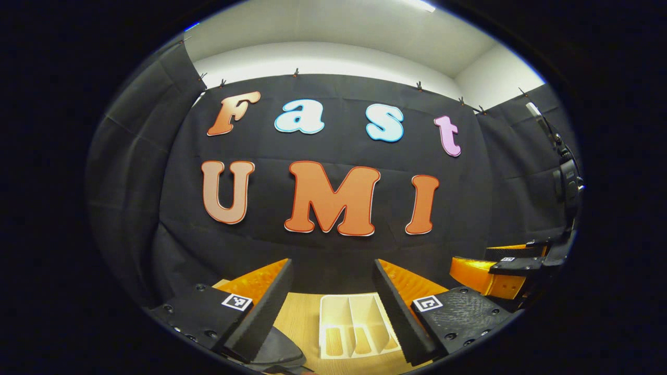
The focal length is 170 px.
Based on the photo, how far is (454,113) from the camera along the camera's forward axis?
68.5 centimetres

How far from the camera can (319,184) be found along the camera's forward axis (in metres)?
0.64

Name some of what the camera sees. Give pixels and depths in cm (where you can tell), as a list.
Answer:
- wooden table (299, 317): 46.7 cm
- white bookshelf rack (354, 322)

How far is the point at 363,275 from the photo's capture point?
69.1 centimetres

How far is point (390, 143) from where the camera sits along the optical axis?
65.9 cm

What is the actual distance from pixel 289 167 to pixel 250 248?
1.452ft

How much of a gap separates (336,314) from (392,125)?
0.88 meters

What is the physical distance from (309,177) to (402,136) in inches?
17.97

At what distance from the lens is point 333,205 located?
64.7 cm

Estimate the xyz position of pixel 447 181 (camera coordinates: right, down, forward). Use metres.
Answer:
(0.574, -0.065, 0.692)

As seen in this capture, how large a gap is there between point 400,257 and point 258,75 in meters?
1.30

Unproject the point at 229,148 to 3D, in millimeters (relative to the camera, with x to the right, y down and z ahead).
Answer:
(-463, -225, 618)

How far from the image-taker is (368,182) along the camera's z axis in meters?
0.65

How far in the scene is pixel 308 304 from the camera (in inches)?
22.78

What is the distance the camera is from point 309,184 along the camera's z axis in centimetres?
63.4
